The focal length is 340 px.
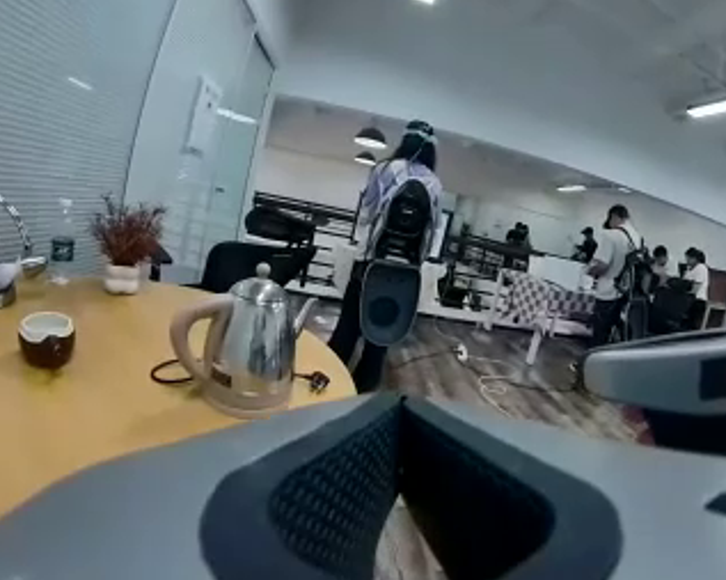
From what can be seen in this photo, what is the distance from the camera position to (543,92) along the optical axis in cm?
320.8

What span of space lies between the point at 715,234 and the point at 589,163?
3174 millimetres

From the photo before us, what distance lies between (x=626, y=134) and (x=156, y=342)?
197.60 inches

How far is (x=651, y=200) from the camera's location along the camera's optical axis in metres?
3.694

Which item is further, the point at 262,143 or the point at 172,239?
the point at 262,143

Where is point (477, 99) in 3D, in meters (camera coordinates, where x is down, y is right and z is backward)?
(-2.053, 1.229, -3.242)

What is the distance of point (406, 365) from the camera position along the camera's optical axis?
2.570 metres

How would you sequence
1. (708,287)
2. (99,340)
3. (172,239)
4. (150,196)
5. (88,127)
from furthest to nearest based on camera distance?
(708,287) > (172,239) > (150,196) > (88,127) > (99,340)

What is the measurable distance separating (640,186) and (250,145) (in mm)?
4735

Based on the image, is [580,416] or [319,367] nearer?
[319,367]

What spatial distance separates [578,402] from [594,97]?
11.524ft

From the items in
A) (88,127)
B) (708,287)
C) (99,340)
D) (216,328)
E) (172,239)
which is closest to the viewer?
(216,328)

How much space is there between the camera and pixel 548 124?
332.0cm

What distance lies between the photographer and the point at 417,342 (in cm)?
306.7

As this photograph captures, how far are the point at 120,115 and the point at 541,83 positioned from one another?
13.152 ft

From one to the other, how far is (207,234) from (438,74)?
110.47 inches

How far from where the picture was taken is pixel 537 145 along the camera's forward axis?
3390 millimetres

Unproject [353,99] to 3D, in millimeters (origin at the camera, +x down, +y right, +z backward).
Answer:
(-1960, -126, -3236)

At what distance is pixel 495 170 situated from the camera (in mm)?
4264

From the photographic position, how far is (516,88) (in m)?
3.200

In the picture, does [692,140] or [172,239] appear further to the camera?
[692,140]

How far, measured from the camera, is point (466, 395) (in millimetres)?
2249

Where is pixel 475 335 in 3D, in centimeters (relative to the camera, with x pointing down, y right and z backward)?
(50.7, 117.9, -356.3)
